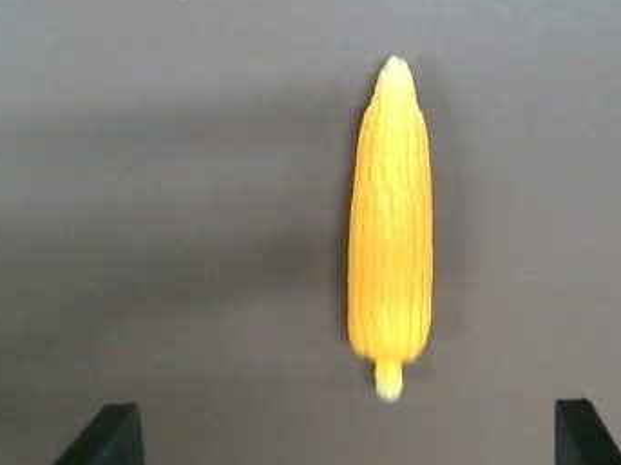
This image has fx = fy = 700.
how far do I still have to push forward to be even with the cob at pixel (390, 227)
22.9 centimeters.
